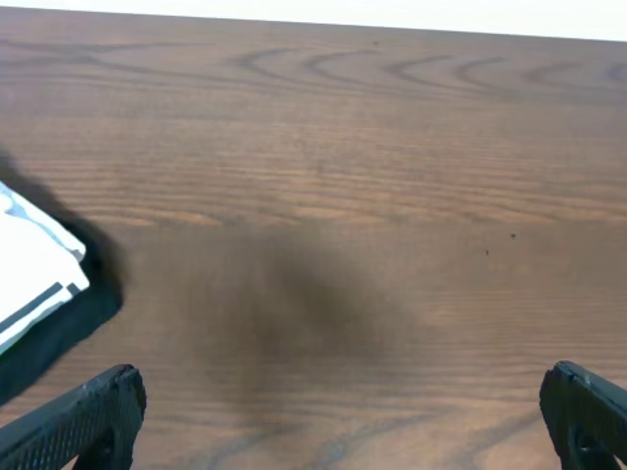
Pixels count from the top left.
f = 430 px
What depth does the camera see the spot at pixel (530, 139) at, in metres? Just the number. 0.50
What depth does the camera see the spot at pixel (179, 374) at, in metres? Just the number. 0.33
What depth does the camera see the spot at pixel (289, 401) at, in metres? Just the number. 0.33
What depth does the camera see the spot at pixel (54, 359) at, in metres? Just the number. 0.33
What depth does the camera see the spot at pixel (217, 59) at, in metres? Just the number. 0.54
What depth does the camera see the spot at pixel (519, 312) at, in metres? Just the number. 0.37
